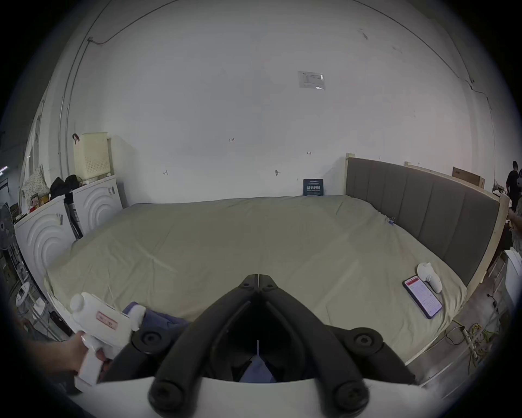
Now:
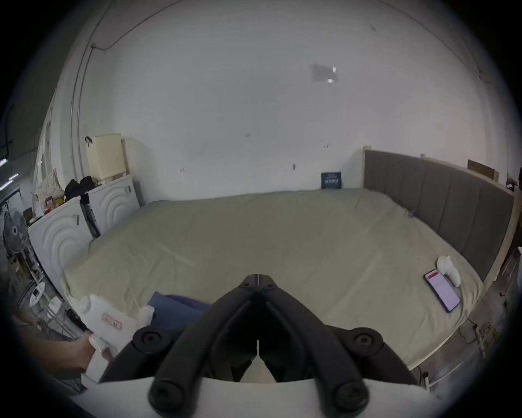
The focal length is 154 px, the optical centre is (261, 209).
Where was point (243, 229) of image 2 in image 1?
[223, 234]
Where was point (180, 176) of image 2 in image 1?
[163, 178]
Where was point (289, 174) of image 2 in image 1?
[272, 179]
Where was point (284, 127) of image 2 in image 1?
[269, 133]
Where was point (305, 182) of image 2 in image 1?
[287, 188]
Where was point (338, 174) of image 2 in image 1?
[320, 181]
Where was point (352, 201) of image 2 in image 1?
[333, 207]
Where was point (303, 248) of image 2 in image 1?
[281, 254]
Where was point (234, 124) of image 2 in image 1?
[219, 129]
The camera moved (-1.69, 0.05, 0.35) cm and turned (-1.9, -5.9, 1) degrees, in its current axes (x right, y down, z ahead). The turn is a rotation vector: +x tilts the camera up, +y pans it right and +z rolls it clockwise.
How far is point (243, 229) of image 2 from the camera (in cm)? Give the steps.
Match in image 1: (223, 234)
Lens distortion: small
With the camera's turn undone = (223, 234) rotated by (1.9, 5.9, -1) degrees = (240, 229)
Parallax in x = 240 - 243 = -3 px, too small to triangulate
Depth by eye ≈ 66.4 cm
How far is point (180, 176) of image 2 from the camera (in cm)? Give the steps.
Match in image 1: (163, 178)
Lens distortion: too large to triangulate
Depth by eye ≈ 127.7 cm
